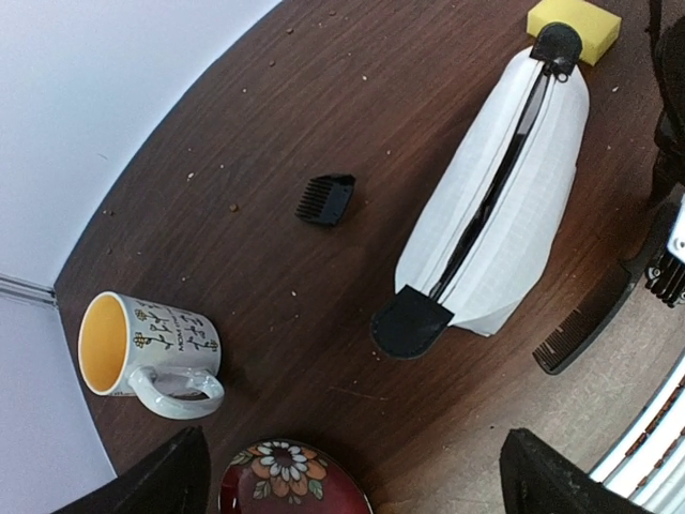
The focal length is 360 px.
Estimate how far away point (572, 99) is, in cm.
18.3
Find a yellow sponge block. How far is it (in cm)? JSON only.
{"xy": [597, 27], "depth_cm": 25.5}
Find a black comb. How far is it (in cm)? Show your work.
Location: (324, 202)
Endpoints: (315, 223), (336, 175)
Apparent size = sqrt((336 - 315)^2 + (223 - 175)^2) = 52 px
Physical size ≈ 5.0 cm
Distance = focal length * physical size / apparent size = 360 * 5.0 / 52 = 34.6 cm
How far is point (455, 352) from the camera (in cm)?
26.6
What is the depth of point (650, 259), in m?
0.16
